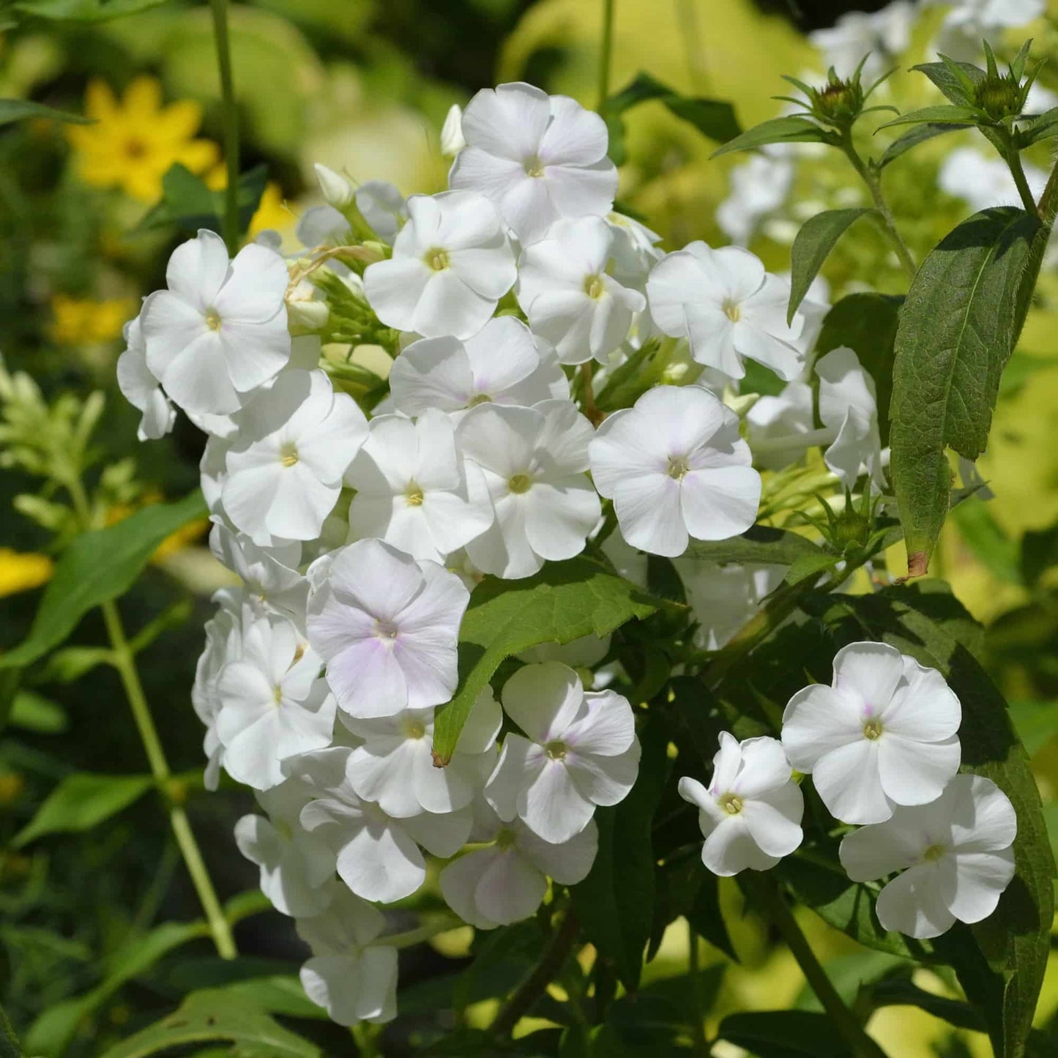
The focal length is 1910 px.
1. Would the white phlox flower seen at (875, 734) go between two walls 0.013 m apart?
No.
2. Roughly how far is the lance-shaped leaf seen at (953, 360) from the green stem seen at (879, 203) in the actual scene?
About 0.040 m.
